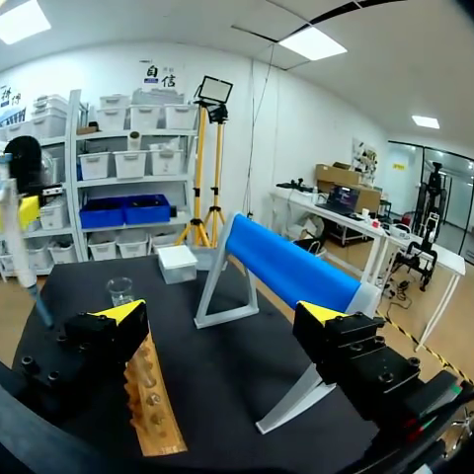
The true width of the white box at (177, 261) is 10.7 cm.
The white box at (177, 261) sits 61.5 cm from the camera.
